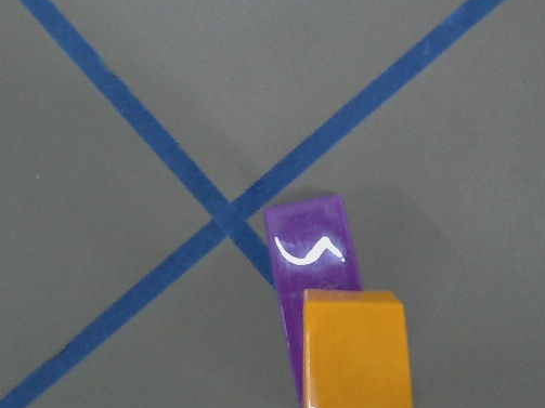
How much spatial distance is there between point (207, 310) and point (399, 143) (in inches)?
4.22

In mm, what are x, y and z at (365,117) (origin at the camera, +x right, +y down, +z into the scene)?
(39, -36, 206)

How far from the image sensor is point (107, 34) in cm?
21.1

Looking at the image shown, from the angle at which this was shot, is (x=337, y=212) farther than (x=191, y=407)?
No

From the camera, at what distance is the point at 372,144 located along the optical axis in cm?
20.7

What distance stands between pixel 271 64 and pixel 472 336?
5.54 inches

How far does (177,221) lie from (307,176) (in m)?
0.058

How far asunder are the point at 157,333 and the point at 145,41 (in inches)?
4.91

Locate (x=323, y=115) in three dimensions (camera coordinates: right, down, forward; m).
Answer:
(0.021, -0.037, 0.207)

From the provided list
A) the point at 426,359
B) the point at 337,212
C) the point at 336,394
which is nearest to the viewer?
the point at 336,394

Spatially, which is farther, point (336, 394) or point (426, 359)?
point (426, 359)

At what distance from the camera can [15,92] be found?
215mm

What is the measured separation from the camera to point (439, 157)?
205 mm

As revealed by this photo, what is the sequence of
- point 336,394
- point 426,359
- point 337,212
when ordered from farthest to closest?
point 426,359
point 337,212
point 336,394

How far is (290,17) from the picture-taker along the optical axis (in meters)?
0.206

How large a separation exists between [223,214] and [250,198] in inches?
0.53

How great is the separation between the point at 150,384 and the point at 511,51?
206mm

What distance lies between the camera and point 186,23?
0.685 feet

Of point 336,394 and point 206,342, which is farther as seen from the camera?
point 206,342

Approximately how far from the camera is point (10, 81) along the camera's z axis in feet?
0.706

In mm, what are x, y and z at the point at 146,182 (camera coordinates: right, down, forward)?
(-54, -9, 214)

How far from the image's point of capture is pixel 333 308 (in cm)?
14.6

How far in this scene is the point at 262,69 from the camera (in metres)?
0.208
